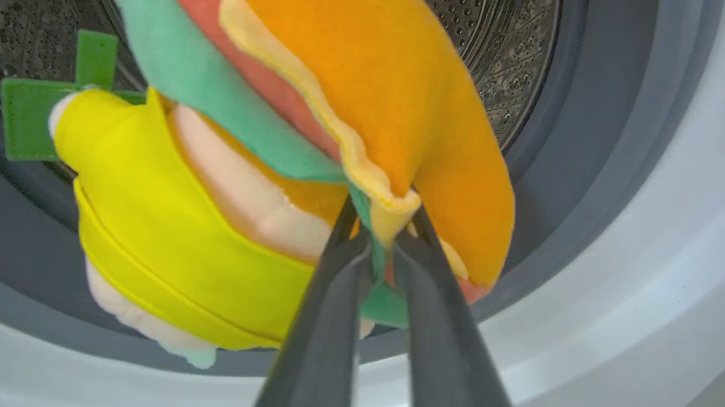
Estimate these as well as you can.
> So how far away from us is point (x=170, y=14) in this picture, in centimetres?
8.3
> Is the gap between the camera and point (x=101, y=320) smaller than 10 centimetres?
Nope
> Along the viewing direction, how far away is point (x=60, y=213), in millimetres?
211
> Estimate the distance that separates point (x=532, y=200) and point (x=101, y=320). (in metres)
0.236
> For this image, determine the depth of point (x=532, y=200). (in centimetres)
19.5
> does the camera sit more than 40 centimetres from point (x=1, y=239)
Nope
